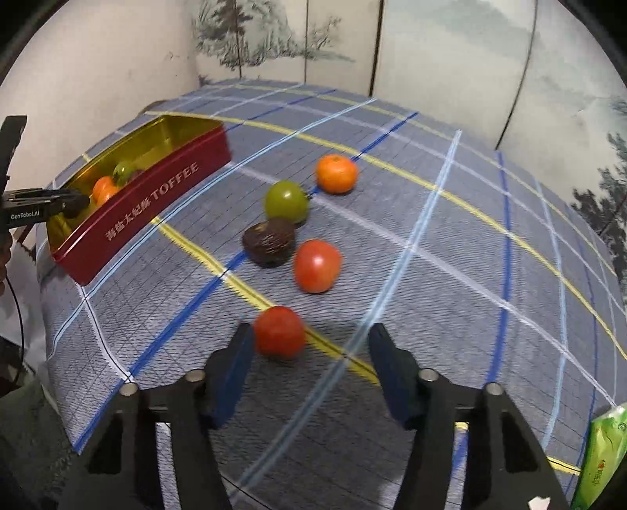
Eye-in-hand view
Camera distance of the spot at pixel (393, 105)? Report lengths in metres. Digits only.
0.434
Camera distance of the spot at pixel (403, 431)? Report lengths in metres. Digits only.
0.110
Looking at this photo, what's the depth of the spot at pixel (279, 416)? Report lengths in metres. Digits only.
0.117
